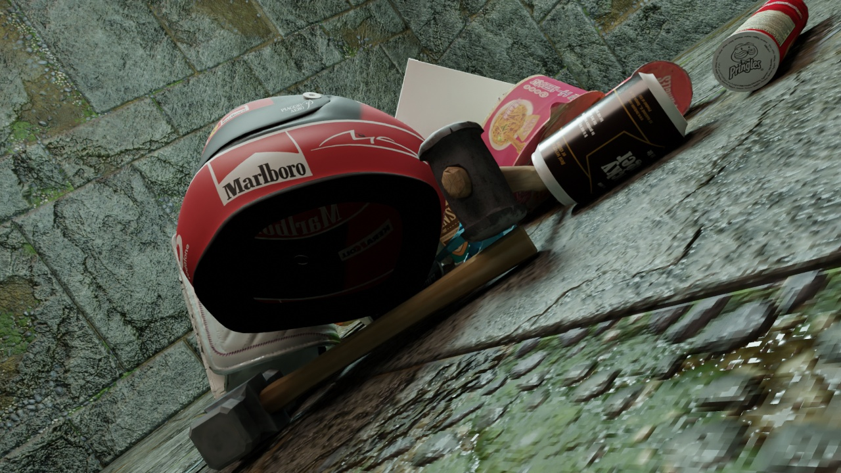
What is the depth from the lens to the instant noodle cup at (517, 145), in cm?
74.4
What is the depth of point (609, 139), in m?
0.528
